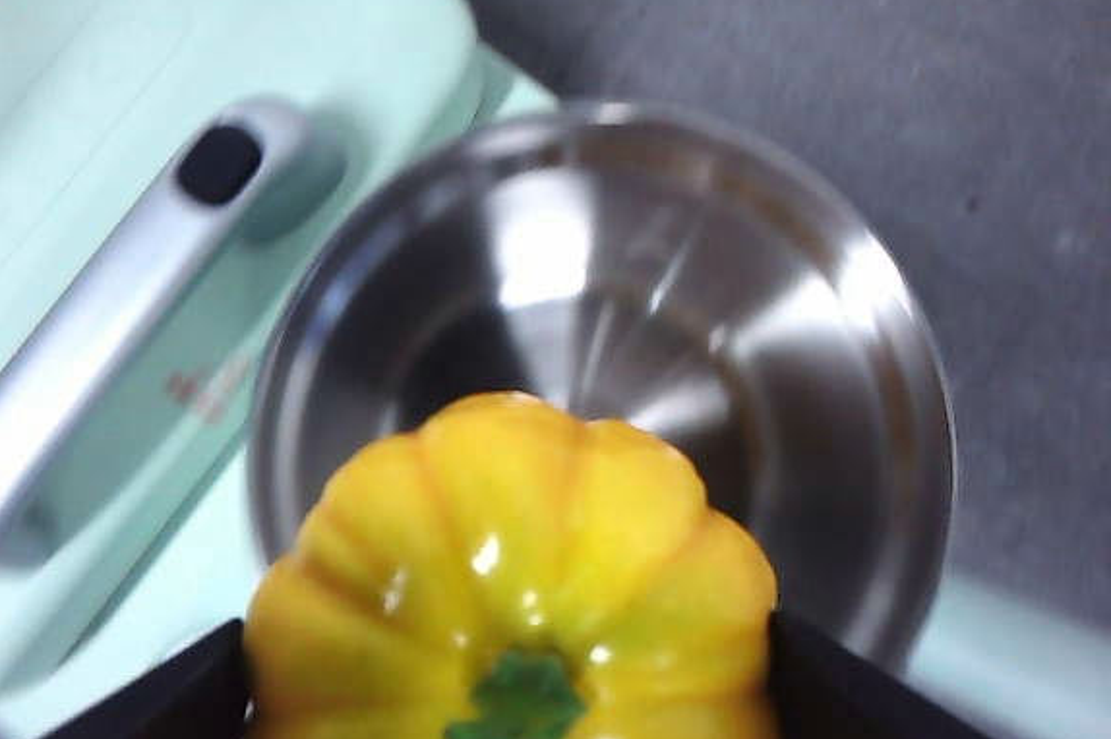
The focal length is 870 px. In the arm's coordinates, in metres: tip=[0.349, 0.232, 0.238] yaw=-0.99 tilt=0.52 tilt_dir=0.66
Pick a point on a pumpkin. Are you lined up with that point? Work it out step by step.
Pumpkin: pixel (511, 718)
Spot straight below the gripper: (514, 645)
Offset right in the picture: about 0.000 m
Offset up in the picture: about -0.005 m
Picture right, in the arm's axes = (cos(yaw), sin(yaw)) = (cos(-0.99), sin(-0.99)) = (0.549, -0.836)
Picture up, in the arm's axes = (-sin(yaw), cos(yaw)) = (0.836, 0.549)
Move = offset right * picture right + offset up * picture up = 0.000 * (0.549, -0.836) + (-0.005) * (0.836, 0.549) = (-0.004, -0.003) m
New position = tip + move = (0.349, 0.232) + (-0.004, -0.003) = (0.345, 0.229) m
Length of the move = sqrt((-0.004)^2 + (-0.003)^2) = 0.005 m
Lined up (within 0.02 m)? 0.005 < 0.02, so yes
